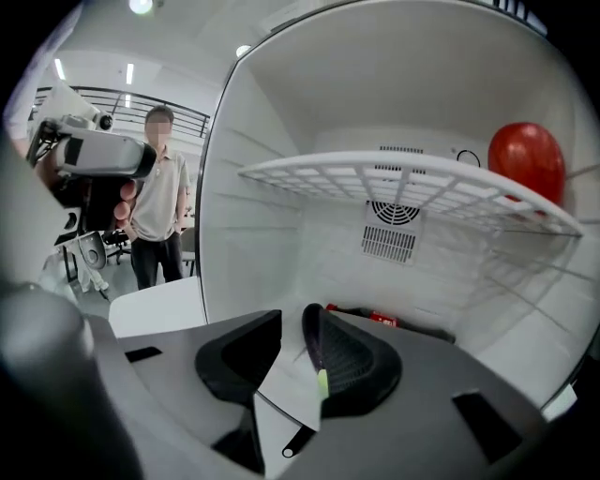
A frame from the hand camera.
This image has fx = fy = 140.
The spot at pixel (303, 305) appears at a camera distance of 13.2 in.
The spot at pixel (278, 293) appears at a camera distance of 11.7 in.
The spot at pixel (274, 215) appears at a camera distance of 9.2 in.
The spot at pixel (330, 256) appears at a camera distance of 11.3 in.
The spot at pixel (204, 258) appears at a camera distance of 6.1 in.
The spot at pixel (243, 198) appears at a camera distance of 7.0 in.
